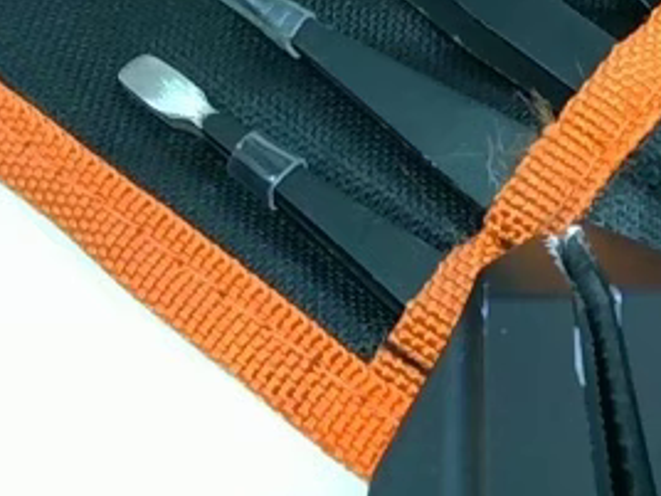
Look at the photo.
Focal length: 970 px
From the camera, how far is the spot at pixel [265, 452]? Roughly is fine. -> approx. 10 centimetres
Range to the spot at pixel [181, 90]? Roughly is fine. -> approx. 12 centimetres
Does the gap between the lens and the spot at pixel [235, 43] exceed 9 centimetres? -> yes
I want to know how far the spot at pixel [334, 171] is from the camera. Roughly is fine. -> approx. 11 centimetres
